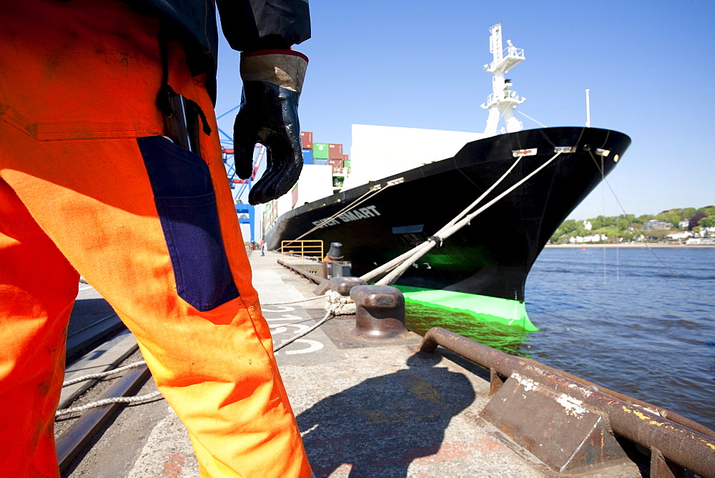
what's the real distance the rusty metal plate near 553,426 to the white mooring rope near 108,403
2.38 metres.
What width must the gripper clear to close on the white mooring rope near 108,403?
0.03 metres.
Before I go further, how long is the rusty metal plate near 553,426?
0.70 metres.
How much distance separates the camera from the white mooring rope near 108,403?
2.67 metres.
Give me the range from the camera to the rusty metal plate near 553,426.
2.23 metres.
